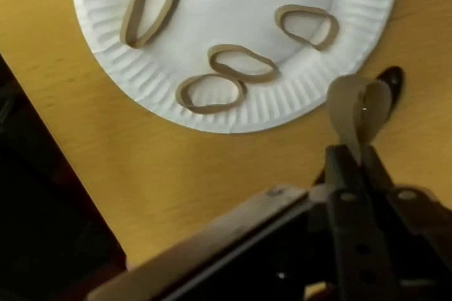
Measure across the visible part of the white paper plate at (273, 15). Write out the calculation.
Physical size ~ 22.6 cm
Endpoints: (77, 15), (388, 15)
Size in pixels = 388 - 77 = 311 px
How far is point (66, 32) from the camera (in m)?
0.32
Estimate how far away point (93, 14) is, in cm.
31.3
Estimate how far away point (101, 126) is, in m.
0.36
